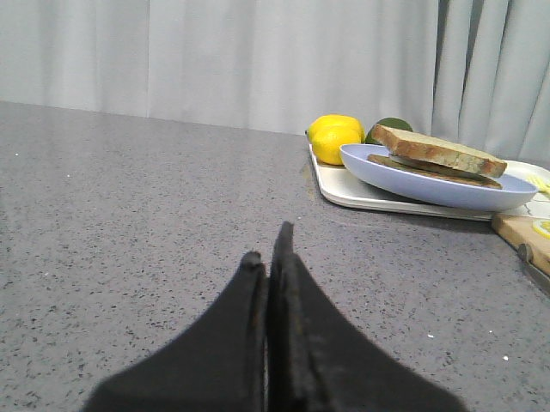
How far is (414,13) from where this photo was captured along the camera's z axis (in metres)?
0.72

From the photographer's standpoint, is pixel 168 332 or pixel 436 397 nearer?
pixel 436 397

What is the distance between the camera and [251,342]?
0.245 ft

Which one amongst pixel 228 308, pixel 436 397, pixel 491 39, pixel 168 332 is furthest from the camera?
pixel 491 39

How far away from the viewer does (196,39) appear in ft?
2.38

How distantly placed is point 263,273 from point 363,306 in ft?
0.64

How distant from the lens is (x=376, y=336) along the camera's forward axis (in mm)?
259

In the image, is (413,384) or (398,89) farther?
(398,89)

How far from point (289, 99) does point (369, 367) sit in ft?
2.39

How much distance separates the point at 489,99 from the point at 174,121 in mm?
577

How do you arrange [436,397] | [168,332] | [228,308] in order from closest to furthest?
1. [436,397]
2. [228,308]
3. [168,332]

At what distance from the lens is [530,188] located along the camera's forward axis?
472mm

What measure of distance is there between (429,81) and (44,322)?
697 mm

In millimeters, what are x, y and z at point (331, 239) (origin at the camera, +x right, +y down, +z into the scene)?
(50, 47, 382)

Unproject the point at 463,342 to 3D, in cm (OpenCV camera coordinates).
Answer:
(11.7, 9.7, 26.5)

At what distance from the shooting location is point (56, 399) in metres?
0.19

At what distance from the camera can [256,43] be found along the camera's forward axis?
0.73 metres

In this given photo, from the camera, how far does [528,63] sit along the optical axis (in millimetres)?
751

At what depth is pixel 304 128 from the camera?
0.79 m

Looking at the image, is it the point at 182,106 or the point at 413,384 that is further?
the point at 182,106

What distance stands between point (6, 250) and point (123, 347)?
0.467 feet

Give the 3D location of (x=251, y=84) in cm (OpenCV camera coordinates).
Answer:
(-4.4, -18.4, 75.8)

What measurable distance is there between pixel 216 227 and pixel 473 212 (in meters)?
0.27
